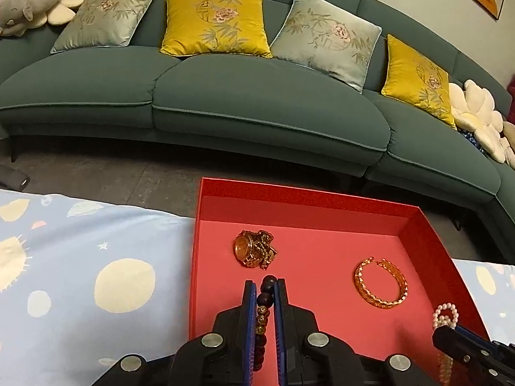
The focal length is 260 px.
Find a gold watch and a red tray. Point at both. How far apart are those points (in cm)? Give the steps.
Gold watch: at (256, 249), depth ≈ 21.8 cm
Red tray: at (308, 202), depth ≈ 24.2 cm
Offset in the image plane ≈ 6.2 cm
Depth offset = 24.2 − 21.8 = 2.4 cm
Distance = √(offset in the image plane² + depth offset²) = √(6.2² + 2.4²) = 6.6 cm
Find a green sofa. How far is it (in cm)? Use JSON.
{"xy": [223, 109], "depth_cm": 62.6}
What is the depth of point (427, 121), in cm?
83.8
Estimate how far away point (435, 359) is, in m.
0.186
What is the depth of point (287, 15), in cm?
89.2
